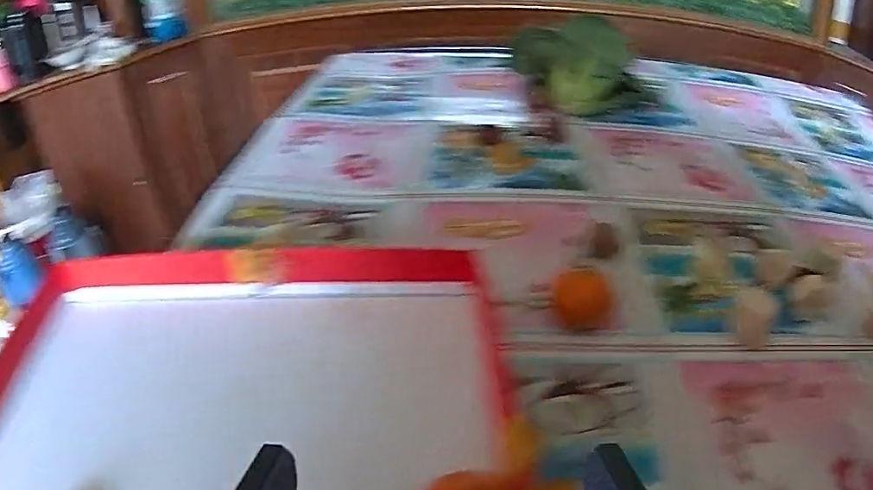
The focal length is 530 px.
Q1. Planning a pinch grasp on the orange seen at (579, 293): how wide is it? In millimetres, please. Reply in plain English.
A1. I'd estimate 32 millimetres.

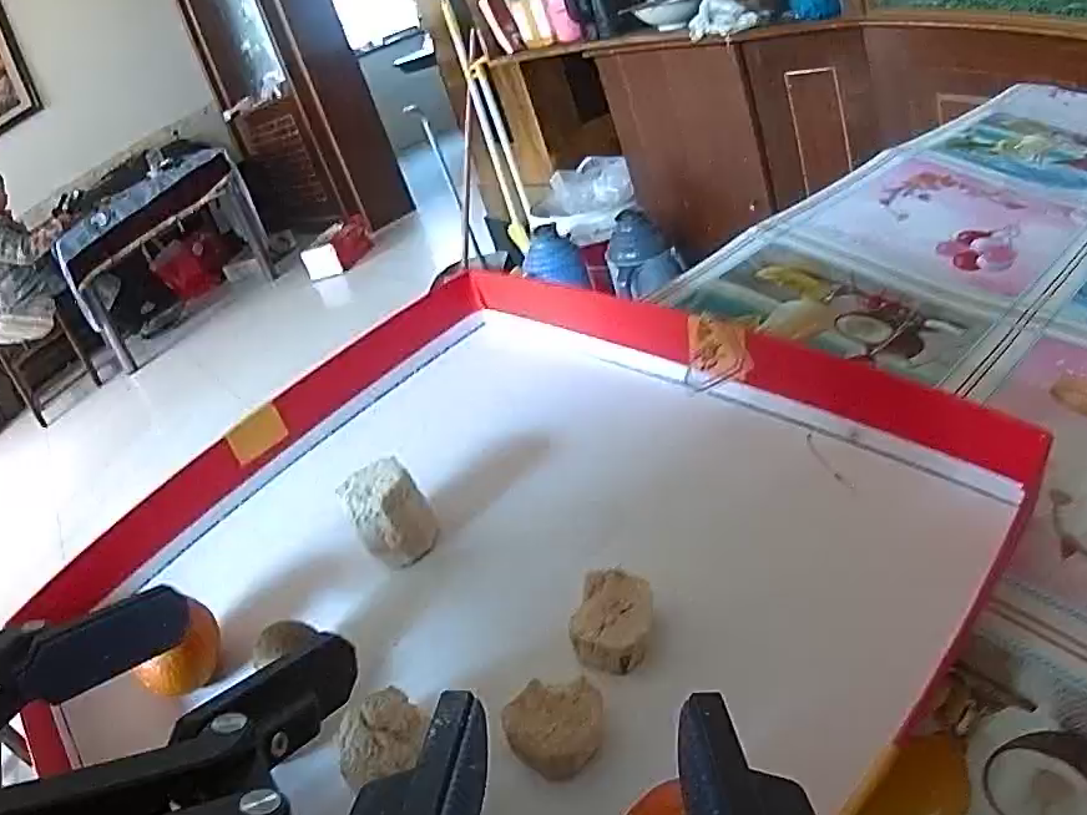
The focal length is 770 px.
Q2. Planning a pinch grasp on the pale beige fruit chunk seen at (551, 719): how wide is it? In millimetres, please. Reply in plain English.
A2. I'd estimate 24 millimetres.

